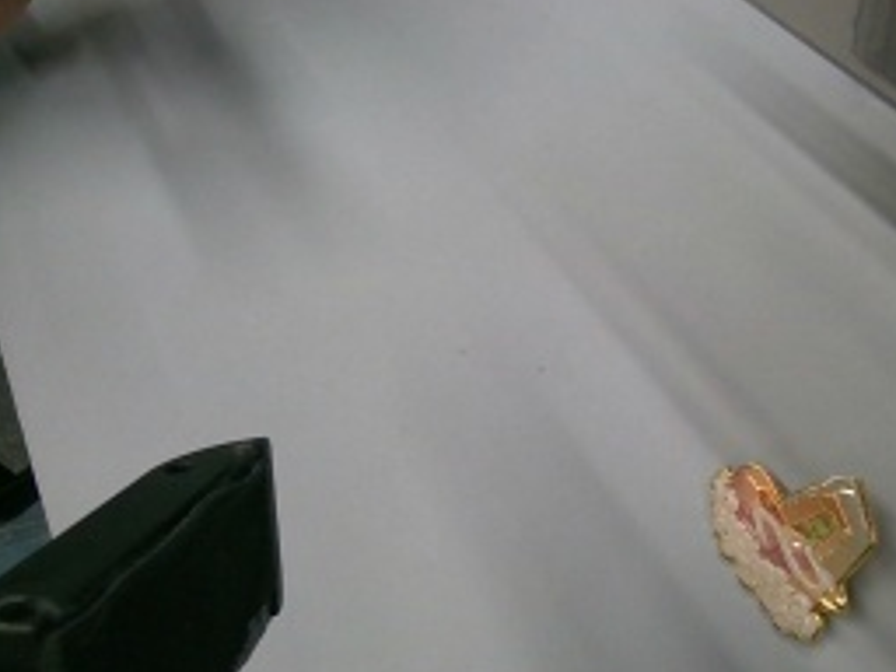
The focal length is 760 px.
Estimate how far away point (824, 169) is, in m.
0.20
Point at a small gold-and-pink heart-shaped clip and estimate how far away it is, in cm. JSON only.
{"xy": [796, 537], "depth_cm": 15.2}
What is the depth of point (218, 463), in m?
0.07
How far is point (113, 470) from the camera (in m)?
0.21
